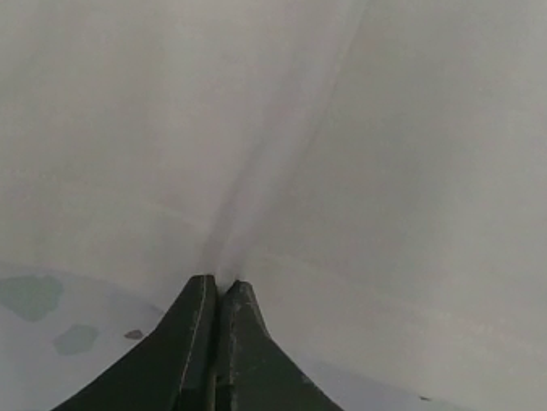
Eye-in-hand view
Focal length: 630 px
point 311,96 observed depth	15 cm
lens-to-point 115,295 distance	17 cm
point 186,165 observed depth	15 cm
depth at point 164,188	16 cm
measured depth of point 473,259	16 cm
point-to-point distance point 491,99–point 311,96	4 cm
point 491,99 distance to camera	15 cm
point 256,102 distance to camera	15 cm
